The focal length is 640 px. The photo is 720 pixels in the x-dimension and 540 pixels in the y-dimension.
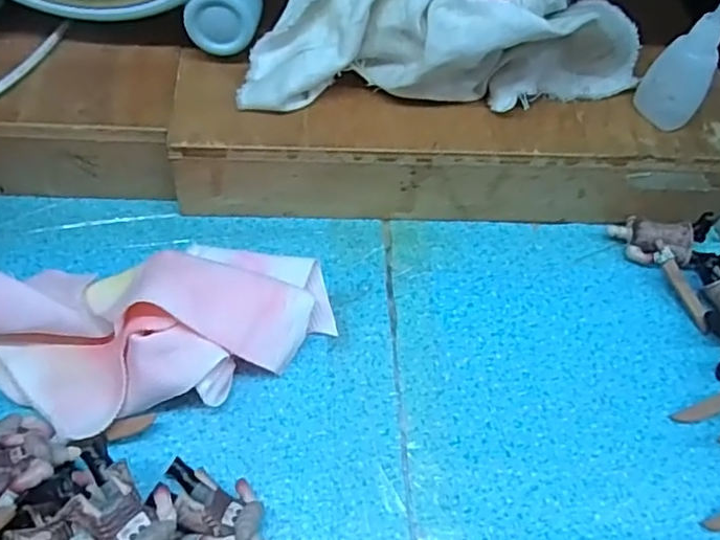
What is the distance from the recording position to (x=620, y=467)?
334 millimetres

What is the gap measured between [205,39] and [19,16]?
119 mm

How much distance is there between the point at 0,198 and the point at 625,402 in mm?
385

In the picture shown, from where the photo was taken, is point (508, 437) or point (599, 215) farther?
point (599, 215)

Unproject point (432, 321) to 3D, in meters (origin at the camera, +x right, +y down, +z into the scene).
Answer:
(0.042, 0.030, 0.367)

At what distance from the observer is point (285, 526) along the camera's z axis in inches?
11.88

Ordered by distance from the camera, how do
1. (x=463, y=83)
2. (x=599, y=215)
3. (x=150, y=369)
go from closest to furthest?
(x=150, y=369)
(x=463, y=83)
(x=599, y=215)

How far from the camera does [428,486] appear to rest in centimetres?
31.8

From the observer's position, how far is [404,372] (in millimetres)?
349

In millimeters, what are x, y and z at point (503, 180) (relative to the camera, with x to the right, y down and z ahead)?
(86, -54, 385)

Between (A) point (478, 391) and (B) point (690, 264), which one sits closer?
(A) point (478, 391)

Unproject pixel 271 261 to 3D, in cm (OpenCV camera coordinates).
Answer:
(-5.0, -0.5, 35.9)

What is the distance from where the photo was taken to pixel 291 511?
30.6 centimetres

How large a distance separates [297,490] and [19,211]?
0.238m

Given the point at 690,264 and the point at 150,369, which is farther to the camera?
the point at 690,264

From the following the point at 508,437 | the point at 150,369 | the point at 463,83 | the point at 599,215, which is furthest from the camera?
the point at 599,215

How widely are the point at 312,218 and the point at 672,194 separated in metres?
0.225

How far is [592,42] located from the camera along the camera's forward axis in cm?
37.7

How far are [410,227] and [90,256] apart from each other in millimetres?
194

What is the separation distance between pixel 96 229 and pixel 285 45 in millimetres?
156

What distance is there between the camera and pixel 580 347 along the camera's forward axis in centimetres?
36.9

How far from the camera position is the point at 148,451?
312 millimetres

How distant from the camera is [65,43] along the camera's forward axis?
375 millimetres
